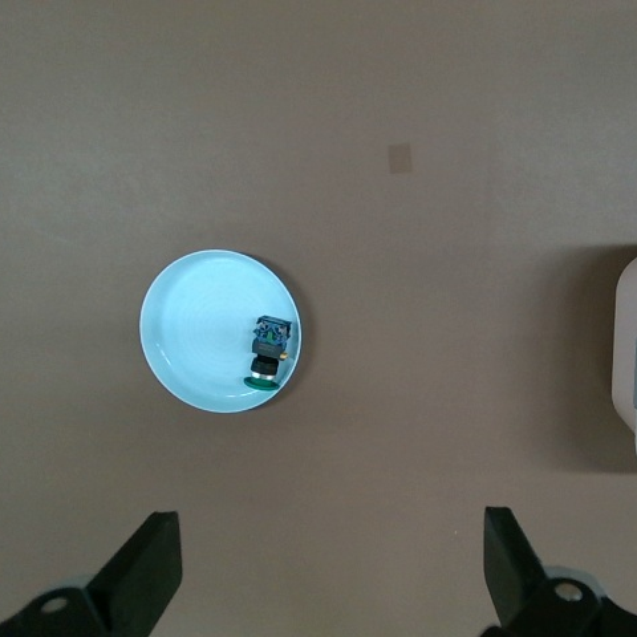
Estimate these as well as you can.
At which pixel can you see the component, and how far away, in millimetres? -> (267, 352), 557 millimeters
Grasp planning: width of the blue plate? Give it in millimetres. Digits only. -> 185
